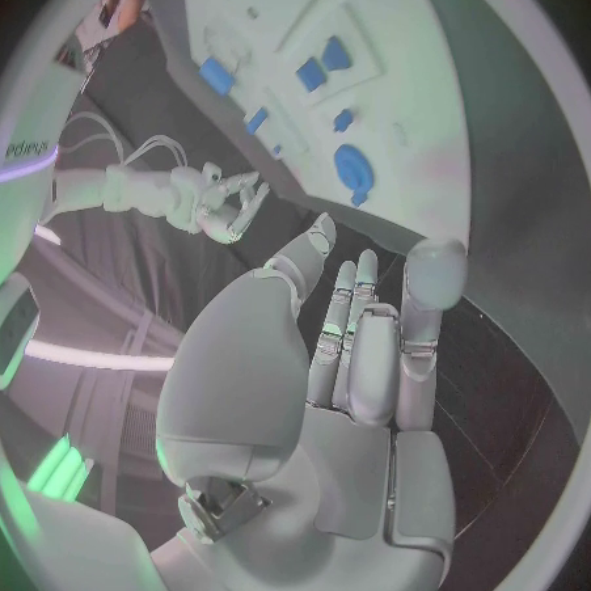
the camera and point x=265, y=247 less than 290 cm apart?
a. Yes b. No
a. Yes
Where along the depth axis is point x=451, y=233, counting from the camera?
a. 14.3 cm b. 4.5 cm c. 2.5 cm d. 8.0 cm
a. 14.3 cm
Is the distance from the camera to point x=324, y=112 greater than the distance to point x=199, y=148?
a. No b. Yes
a. No
Point x=296, y=117 or point x=303, y=185, farther from camera?
a. point x=296, y=117 b. point x=303, y=185
b. point x=303, y=185
How far is point x=336, y=146 away from point x=199, y=148?
a. 132.2 cm b. 469.1 cm c. 883.7 cm d. 249.0 cm
a. 132.2 cm
In this picture, how far from the camera is point x=336, y=146?
a. 31.6 cm b. 20.2 cm
b. 20.2 cm
I need the actual distance from point x=451, y=233 to point x=324, y=112, not the on-screen one.
a. 17.8 cm b. 38.4 cm
a. 17.8 cm
